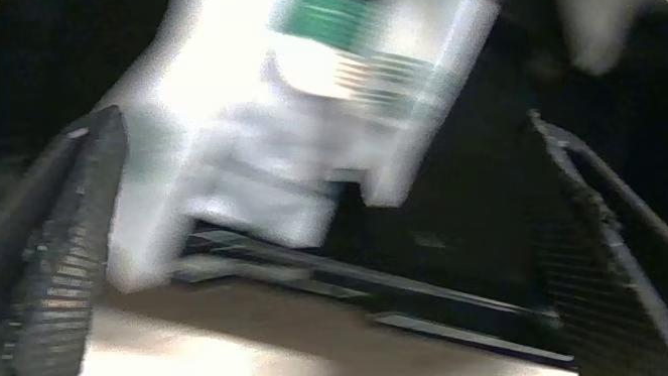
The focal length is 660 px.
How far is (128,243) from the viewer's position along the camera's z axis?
0.537 ft

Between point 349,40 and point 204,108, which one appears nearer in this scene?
point 204,108

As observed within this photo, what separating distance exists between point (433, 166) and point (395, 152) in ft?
0.093

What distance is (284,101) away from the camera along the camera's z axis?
20.5 cm

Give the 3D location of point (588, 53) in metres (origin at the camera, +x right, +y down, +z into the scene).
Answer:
(0.079, -0.042, 0.212)

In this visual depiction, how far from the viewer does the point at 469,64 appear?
0.728 ft

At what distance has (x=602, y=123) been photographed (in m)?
0.225

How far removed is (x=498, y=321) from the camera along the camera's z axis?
22.2 centimetres

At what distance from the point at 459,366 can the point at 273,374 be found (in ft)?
0.217

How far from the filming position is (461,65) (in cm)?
22.2

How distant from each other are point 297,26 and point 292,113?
2.7cm

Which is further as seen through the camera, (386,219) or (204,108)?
(386,219)

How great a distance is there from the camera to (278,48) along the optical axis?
7.97 inches

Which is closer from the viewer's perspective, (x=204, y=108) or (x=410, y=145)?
(x=204, y=108)

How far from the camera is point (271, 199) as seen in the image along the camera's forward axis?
0.686 ft

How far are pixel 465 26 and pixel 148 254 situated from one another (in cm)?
10.9

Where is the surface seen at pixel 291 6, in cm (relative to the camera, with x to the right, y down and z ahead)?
(-1.4, -5.6, 20.1)

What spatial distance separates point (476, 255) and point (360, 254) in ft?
0.130

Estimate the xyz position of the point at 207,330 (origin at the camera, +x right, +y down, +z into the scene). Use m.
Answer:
(-0.045, 0.049, 0.226)

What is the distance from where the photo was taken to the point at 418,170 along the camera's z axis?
0.223 meters

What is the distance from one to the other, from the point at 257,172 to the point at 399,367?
87 millimetres
